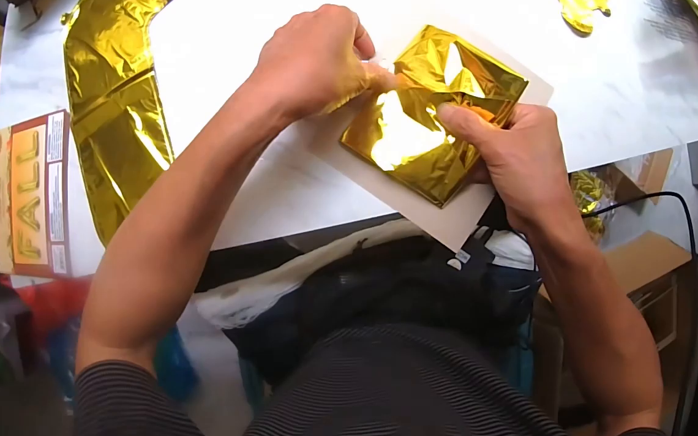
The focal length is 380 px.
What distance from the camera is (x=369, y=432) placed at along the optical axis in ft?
0.810

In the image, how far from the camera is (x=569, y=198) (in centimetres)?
24.3

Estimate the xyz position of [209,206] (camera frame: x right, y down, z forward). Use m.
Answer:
(-0.091, -0.007, 0.236)

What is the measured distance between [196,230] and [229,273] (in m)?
0.352

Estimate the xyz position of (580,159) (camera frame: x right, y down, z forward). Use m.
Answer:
(0.231, -0.056, 0.320)

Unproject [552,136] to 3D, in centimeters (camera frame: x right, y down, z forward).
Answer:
(15.3, -6.0, 24.9)

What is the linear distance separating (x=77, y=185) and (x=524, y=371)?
78.0 cm

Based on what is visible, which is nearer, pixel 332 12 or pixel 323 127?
pixel 332 12

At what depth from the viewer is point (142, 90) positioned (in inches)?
13.05

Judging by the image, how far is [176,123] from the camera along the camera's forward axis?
33.5 centimetres

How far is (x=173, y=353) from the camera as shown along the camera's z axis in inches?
35.62

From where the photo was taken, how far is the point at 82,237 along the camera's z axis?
336 millimetres

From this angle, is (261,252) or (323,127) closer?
(323,127)

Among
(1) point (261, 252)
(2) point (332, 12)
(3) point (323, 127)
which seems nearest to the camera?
(2) point (332, 12)

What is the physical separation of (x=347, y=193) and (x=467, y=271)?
0.239 m

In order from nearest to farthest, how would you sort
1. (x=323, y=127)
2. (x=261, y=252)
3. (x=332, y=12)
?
(x=332, y=12) < (x=323, y=127) < (x=261, y=252)

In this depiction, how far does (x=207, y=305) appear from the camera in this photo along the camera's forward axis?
0.501m

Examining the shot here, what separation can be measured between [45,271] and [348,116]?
39.2 cm

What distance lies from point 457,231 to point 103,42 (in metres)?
0.438

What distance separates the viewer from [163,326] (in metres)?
0.251

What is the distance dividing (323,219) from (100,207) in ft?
0.795

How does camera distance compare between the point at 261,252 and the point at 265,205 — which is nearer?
the point at 265,205

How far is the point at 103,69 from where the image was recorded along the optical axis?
0.336 meters
